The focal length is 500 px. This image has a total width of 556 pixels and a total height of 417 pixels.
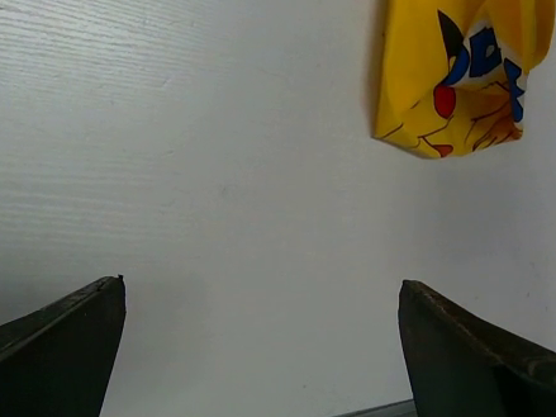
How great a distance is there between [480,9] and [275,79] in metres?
0.192

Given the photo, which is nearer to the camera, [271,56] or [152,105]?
[152,105]

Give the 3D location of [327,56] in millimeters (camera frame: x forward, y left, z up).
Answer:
(386, -38, 116)

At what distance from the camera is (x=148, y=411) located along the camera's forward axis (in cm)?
35.6

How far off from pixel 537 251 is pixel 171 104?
0.473 metres

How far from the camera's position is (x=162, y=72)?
0.323 m

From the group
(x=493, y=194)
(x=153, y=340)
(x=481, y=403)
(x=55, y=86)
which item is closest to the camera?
(x=481, y=403)

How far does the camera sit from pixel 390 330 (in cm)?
47.6

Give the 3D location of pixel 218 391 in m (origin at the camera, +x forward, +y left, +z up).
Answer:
(0.385, 0.047, -0.144)

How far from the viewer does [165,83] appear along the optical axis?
0.325m

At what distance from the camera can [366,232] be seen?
0.437m

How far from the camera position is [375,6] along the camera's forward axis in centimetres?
40.3

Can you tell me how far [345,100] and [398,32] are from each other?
0.066 meters

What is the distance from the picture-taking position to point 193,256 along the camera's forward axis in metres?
0.355

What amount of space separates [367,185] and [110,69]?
0.226 metres

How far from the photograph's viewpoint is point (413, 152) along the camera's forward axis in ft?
1.479

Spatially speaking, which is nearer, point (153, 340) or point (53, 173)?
point (53, 173)

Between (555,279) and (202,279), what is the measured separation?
48.1 cm

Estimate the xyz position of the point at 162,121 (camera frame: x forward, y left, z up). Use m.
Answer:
(0.328, 0.075, 0.057)

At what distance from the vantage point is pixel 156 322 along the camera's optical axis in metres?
0.348

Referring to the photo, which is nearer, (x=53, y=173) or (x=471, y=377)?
(x=471, y=377)

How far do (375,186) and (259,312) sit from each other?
0.485 ft

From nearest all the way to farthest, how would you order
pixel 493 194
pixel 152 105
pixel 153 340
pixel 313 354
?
pixel 152 105 → pixel 153 340 → pixel 313 354 → pixel 493 194
